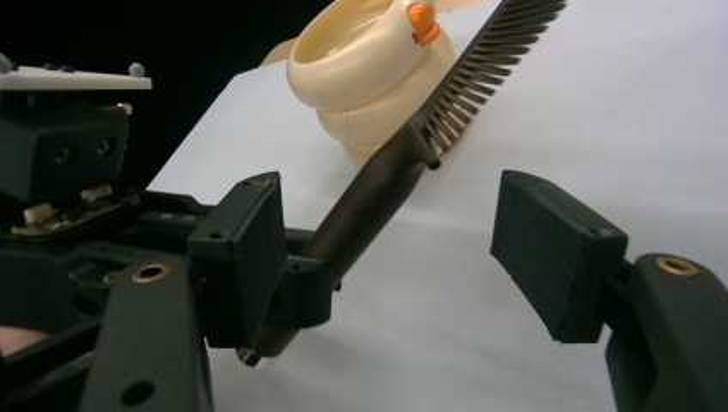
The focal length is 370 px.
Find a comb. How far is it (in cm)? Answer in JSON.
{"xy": [383, 184], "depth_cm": 12.2}
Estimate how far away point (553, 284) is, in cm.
8.2
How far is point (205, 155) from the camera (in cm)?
49.3
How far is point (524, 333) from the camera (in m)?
0.166
